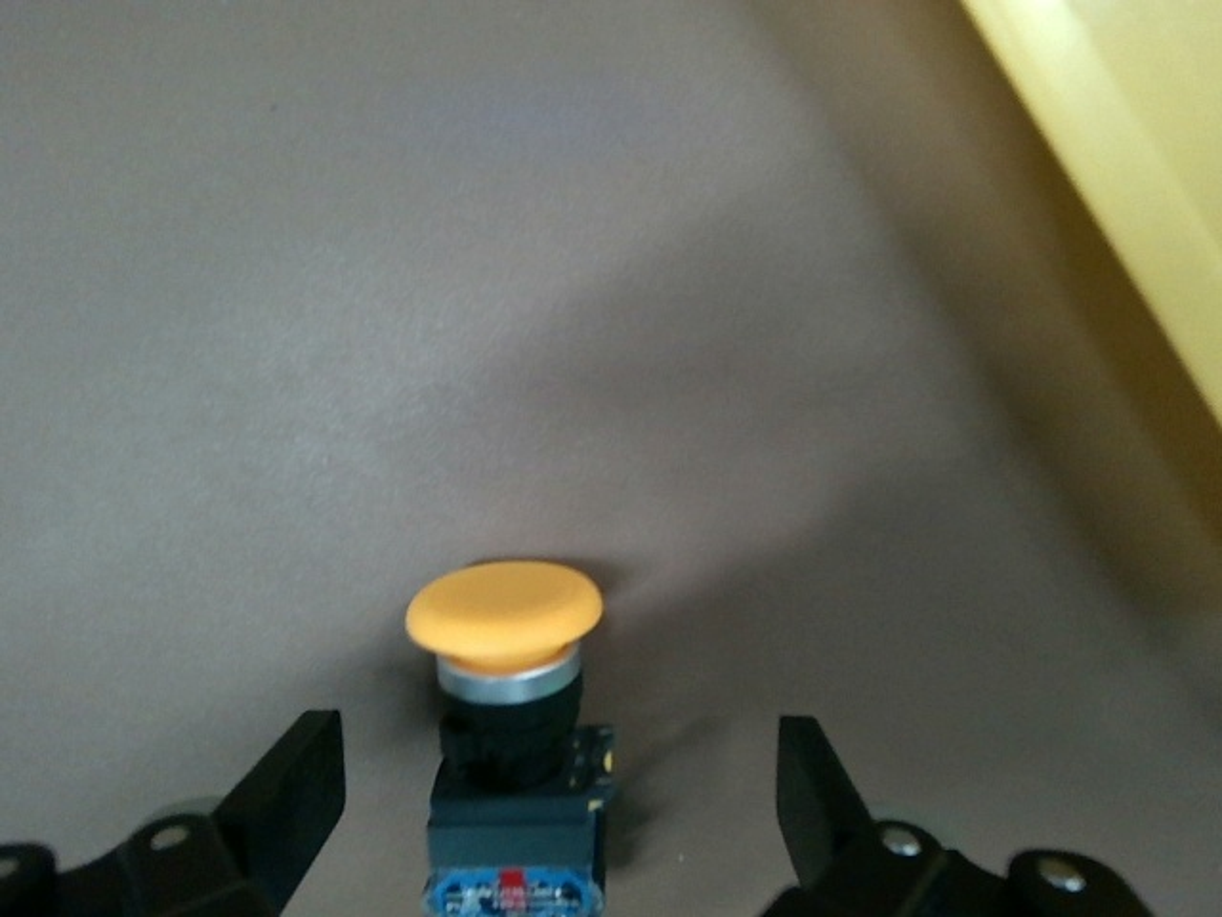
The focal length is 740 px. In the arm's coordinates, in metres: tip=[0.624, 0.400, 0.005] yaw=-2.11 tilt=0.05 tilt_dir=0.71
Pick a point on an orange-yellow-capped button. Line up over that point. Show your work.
Orange-yellow-capped button: pixel (506, 616)
Spot straight below the gripper: (567, 730)
Error right in the image: about -0.010 m
Error up in the image: about 0.030 m
Image right, in the arm's axes = (cos(yaw), sin(yaw)) = (cos(-2.11), sin(-2.11)) = (-0.513, -0.858)
Image up, in the arm's axes = (-sin(yaw), cos(yaw)) = (0.858, -0.513)
Move = error right * image right + error up * image up = -0.010 * (-0.513, -0.858) + 0.030 * (0.858, -0.513) = (0.031, -0.007) m
Goal = tip + move = (0.624, 0.400) + (0.031, -0.007) = (0.655, 0.393) m
Distance to move = sqrt(0.031^2 + (-0.007)^2) = 0.032 m
Already lined up (within 0.02 m)? 0.032 >= 0.02, so no
